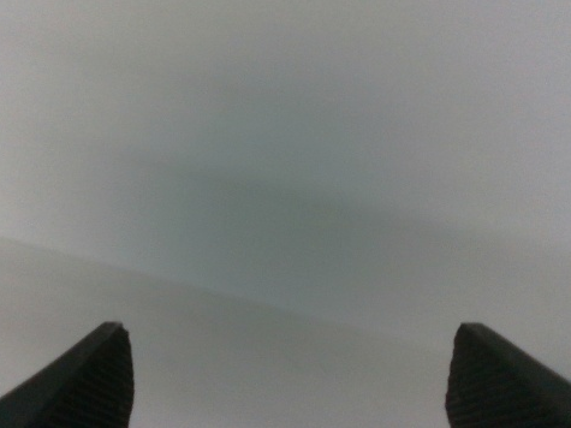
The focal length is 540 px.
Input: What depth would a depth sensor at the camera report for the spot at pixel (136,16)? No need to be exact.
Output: The depth of the spot at pixel (136,16) is 58 cm.
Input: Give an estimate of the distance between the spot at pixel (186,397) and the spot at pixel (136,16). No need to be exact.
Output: As the crow flies, the spot at pixel (186,397) to the spot at pixel (136,16) is 40 cm.
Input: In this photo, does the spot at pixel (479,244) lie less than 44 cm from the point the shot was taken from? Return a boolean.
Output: False
